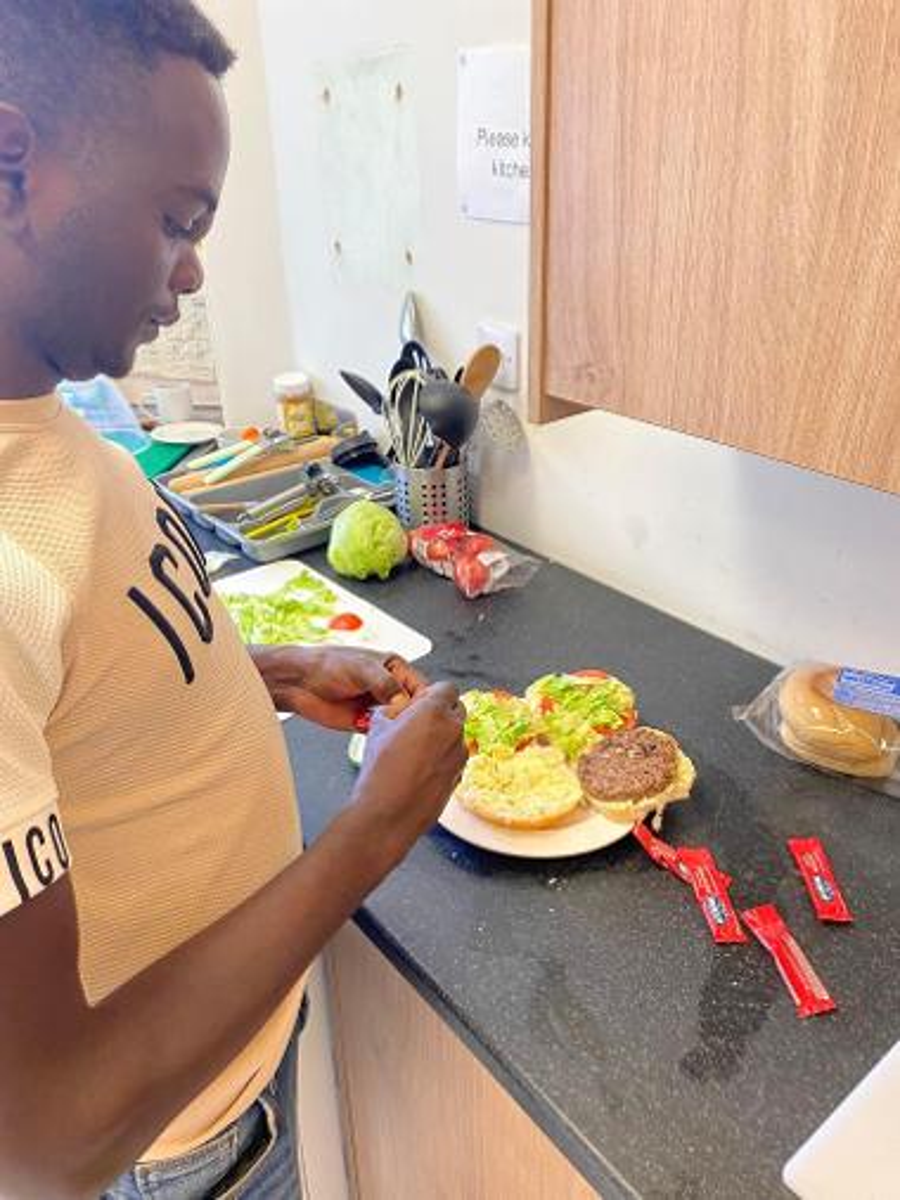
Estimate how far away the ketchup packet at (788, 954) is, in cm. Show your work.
Edges: (755, 906), (822, 1015)
Actual size ≈ 9.9 cm
Apparent size = √((822 - 755)² + (1015 - 906)²) = 128 px
Focal length ≈ 900 px
Distance from the camera = focal length × actual size / apparent size = 900 × 9.9 / 128 = 69.6 cm
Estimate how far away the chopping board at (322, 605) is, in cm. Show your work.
Edges: (229, 614), (427, 638)
Actual size ≈ 27.2 cm
Apparent size = √((427 - 229)² + (638 - 614)²) = 199 px
Distance from the camera = focal length × actual size / apparent size = 900 × 27.2 / 199 = 123.0 cm
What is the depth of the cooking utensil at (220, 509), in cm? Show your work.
Edges: (200, 510), (247, 508)
Actual size ≈ 7.8 cm
Apparent size = √((247 - 200)² + (510 - 508)²) = 47 px
Distance from the camera = focal length × actual size / apparent size = 900 × 7.8 / 47 = 149.4 cm
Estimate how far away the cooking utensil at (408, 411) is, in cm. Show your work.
Edges: (405, 369), (407, 467)
Actual size ≈ 14.8 cm
Apparent size = √((407 - 405)² + (467 - 369)²) = 98 px
Distance from the camera = focal length × actual size / apparent size = 900 × 14.8 / 98 = 135.9 cm
